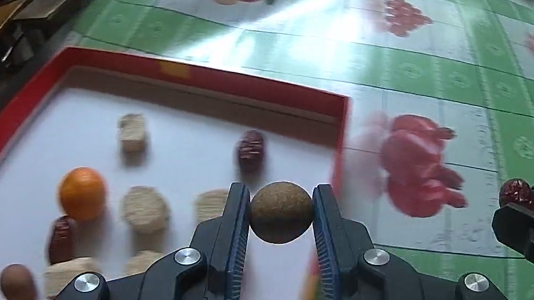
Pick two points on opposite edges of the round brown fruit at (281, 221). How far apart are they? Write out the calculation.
Physical span: about 2.2 cm
Opposite edges: (281, 181), (281, 243)
Span in the image = 243 - 181 = 62 px
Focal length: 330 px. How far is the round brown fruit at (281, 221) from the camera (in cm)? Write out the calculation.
Depth = focal length * physical span / span in the image = 330 * 2.2 / 62 = 11.7 cm
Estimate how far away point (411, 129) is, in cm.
24.3
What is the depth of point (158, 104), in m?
0.254
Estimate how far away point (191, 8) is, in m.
0.340
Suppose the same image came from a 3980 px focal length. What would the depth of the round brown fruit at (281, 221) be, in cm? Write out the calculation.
Depth = focal length * physical span / span in the image = 3980 * 2.2 / 62 = 141.2 cm
